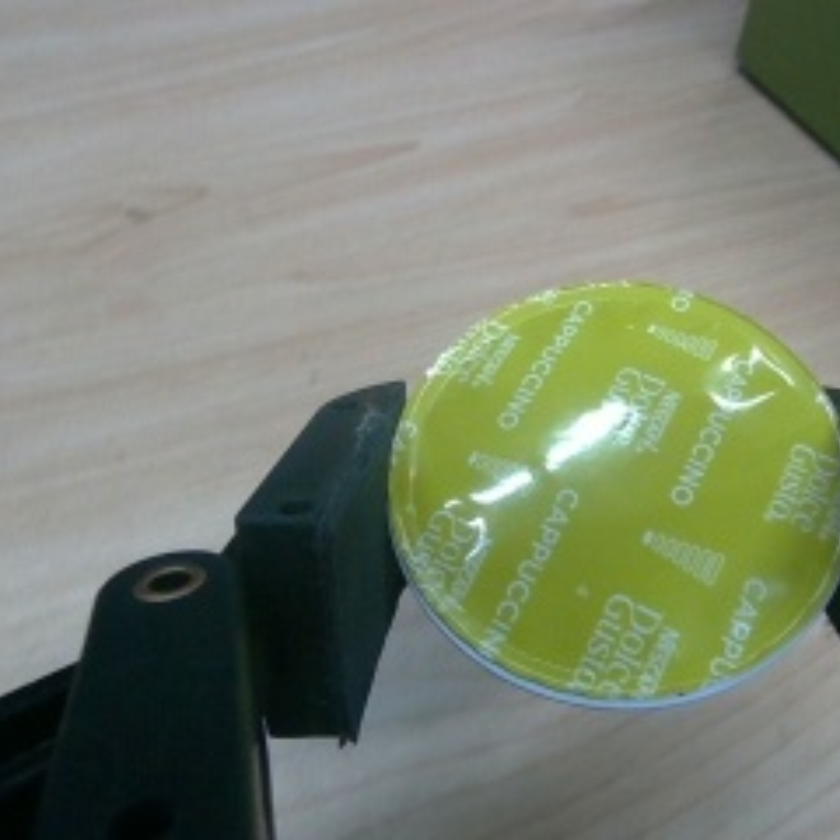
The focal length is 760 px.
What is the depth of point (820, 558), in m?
0.075
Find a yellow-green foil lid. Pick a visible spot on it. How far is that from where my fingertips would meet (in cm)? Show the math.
Where the fingertips would meet: at (604, 464), depth ≈ 11.2 cm
Yellow-green foil lid: at (624, 484), depth ≈ 7.6 cm
Forward = object depth - fingertip depth = 7.6 - 11.2 = -3.6 cm
Right of the fingertips ≈ -0.1 cm
Down from the fingertips ≈ 0.0 cm
Total distance = sqrt(forward^2 + right^2 + down^2) = sqrt((-3.6)^2 + (-0.1)^2 + 0.0^2) = 3.6 cm
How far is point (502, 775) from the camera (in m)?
0.146
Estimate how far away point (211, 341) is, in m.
0.206
